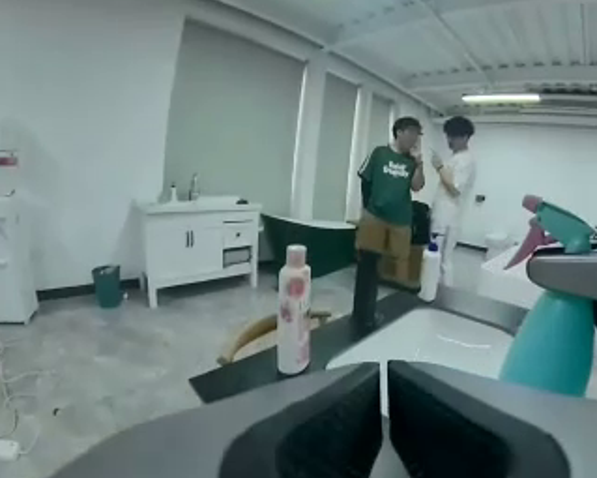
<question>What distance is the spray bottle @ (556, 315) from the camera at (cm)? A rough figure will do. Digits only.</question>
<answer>15</answer>
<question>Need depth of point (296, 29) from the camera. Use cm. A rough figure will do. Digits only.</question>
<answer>262</answer>
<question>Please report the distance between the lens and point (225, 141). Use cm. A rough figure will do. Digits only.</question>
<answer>287</answer>
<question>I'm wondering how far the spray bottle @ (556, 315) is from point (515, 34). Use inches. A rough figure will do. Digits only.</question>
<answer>133</answer>
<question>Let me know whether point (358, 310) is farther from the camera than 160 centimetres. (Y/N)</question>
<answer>N</answer>
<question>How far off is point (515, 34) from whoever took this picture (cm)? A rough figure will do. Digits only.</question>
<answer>189</answer>
